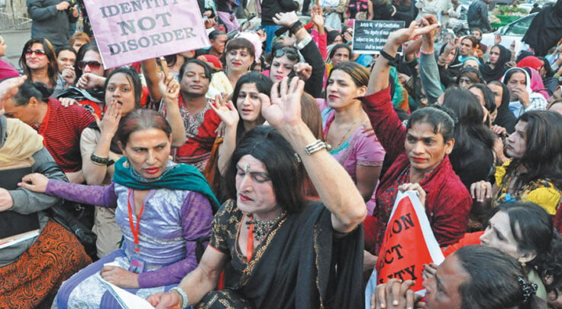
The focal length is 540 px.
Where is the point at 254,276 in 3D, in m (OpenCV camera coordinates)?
(-0.12, 0.57, 2.54)

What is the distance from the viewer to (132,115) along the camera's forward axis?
3.18m

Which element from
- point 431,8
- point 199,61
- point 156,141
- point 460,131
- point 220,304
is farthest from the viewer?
point 431,8

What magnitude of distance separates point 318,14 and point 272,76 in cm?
114

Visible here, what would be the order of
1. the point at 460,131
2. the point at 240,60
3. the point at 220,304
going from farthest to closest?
the point at 240,60
the point at 460,131
the point at 220,304

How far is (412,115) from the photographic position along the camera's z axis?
3354 millimetres

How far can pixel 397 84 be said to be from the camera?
6083 mm

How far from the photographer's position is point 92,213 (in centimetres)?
419

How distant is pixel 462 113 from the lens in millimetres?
3983

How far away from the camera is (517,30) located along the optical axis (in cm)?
1455

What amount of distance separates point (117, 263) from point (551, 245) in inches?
95.2

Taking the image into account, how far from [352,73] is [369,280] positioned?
1.73 metres

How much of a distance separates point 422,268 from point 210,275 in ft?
3.53

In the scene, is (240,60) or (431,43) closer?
(431,43)

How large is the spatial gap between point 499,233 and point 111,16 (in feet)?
9.56

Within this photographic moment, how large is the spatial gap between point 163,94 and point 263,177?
1541 mm

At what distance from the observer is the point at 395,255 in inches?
106

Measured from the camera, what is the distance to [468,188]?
3902 mm

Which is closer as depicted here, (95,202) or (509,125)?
(95,202)

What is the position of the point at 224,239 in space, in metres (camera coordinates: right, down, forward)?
(-0.29, 0.43, 2.74)

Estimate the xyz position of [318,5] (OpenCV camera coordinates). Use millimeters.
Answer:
(415, -1665, 6050)

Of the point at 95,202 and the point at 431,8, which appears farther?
the point at 431,8

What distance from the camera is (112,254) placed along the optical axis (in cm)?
341
